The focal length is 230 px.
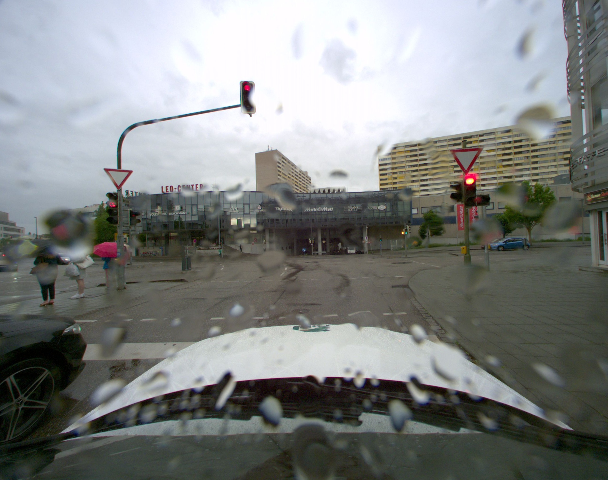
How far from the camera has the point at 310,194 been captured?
4239 cm

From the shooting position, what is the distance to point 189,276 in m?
10.3

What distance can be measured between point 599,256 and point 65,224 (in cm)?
10497

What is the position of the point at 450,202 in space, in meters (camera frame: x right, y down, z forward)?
(30.90, -7.72, 49.58)

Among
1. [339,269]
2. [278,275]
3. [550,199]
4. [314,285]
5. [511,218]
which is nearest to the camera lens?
[314,285]

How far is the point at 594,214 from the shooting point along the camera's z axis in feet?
29.7

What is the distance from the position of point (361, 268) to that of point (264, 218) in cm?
3348

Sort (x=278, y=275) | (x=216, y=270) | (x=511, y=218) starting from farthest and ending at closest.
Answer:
(x=511, y=218)
(x=216, y=270)
(x=278, y=275)

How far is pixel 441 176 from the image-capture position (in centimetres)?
652

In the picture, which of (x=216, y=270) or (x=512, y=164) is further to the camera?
(x=216, y=270)

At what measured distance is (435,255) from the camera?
2180cm

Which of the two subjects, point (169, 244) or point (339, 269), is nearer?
point (339, 269)

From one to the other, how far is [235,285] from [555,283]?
9.96 m

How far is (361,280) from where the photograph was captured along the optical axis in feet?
28.4

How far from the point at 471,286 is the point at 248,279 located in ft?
26.4

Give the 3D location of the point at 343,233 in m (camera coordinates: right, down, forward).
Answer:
(8.91, -1.31, 57.07)

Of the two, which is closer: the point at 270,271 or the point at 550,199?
the point at 270,271

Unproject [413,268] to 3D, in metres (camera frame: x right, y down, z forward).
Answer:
(5.36, 1.52, 11.61)

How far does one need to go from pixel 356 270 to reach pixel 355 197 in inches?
1477

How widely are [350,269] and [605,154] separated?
33.8ft

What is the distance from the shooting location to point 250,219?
43672mm

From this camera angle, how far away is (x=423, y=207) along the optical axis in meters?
51.5

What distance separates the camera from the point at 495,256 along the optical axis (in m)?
18.5
